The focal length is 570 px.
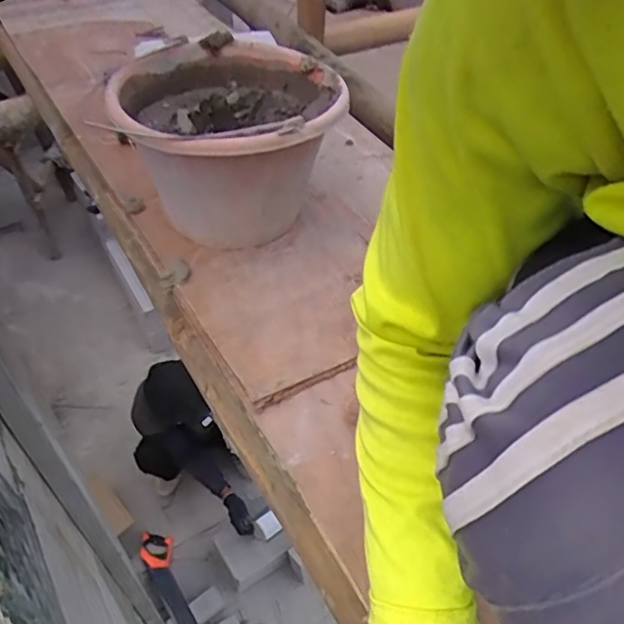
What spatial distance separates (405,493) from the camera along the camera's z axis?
1.078 feet

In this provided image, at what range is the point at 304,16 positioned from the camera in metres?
1.057

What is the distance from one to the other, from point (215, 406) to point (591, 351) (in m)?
0.480

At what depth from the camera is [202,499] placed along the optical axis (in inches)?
93.79

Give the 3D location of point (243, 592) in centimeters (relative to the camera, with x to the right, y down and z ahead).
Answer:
(-26.2, 107.3, 219.2)

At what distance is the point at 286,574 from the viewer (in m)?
2.237

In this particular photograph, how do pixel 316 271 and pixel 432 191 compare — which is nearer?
pixel 432 191

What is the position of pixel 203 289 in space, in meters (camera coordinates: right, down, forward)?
(-0.117, -0.024, 0.617)

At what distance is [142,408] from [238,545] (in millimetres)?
610

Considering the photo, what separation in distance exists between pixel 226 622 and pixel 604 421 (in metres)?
2.326

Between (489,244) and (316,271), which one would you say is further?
(316,271)

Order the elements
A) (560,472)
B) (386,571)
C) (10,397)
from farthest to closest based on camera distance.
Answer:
(10,397) → (386,571) → (560,472)

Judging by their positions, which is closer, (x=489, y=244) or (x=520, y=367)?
(x=520, y=367)

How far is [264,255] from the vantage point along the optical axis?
65.2 cm

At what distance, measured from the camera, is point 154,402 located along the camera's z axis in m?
1.960

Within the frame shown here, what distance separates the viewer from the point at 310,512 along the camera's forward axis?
0.459m

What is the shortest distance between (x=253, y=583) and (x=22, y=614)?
193.0 cm

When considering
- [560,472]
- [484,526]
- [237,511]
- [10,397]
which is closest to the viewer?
[560,472]

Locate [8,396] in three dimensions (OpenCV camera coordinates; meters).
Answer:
(-0.450, 0.125, 0.851)

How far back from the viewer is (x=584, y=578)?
140 millimetres

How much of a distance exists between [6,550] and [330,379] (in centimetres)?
32.1

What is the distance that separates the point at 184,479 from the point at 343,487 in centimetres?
211.5

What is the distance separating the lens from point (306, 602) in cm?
217.9
